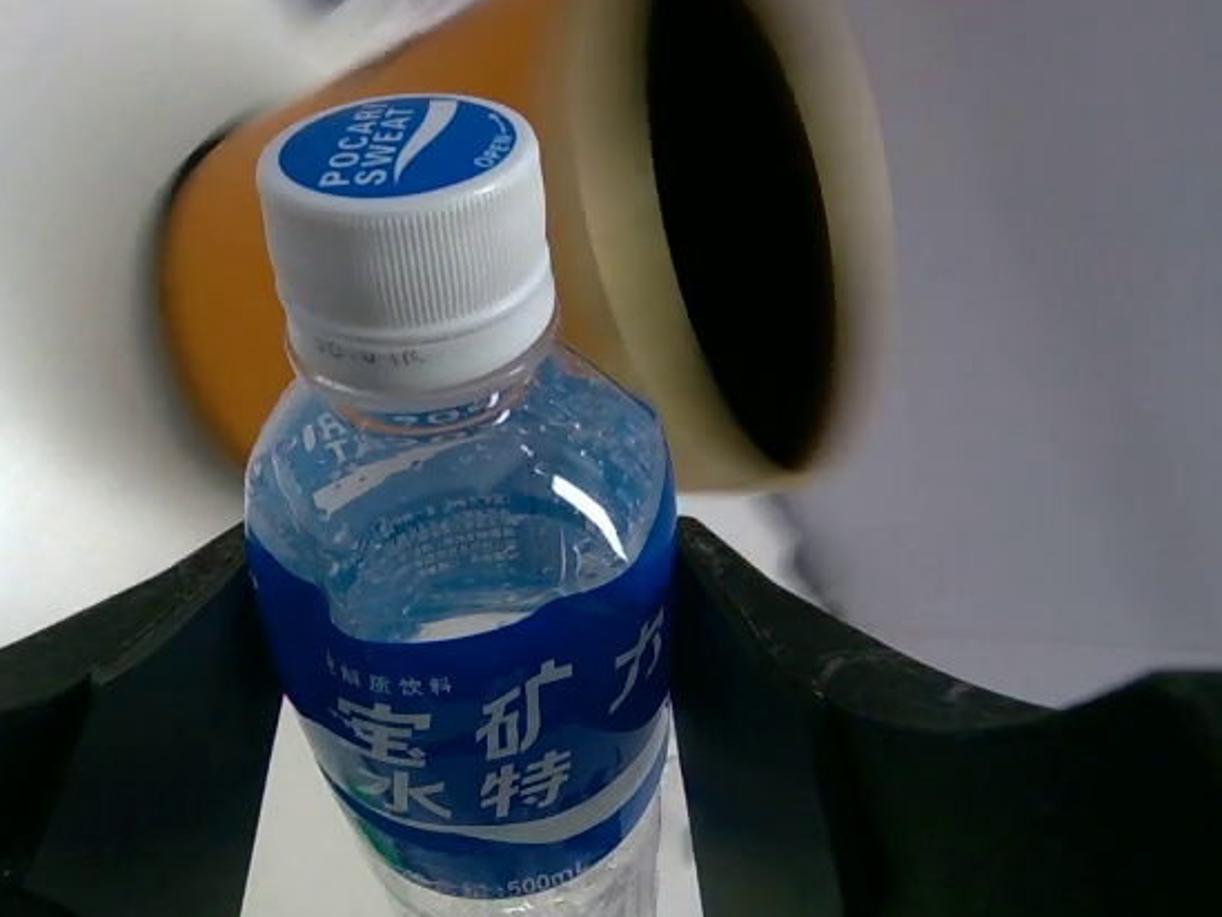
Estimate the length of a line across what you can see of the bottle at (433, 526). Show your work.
Real size ≈ 5.6 cm
Opposite edges: (245, 526), (675, 526)
Apparent size = 675 − 245 = 430 px
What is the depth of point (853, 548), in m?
0.950
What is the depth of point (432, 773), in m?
0.113
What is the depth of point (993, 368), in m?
0.681
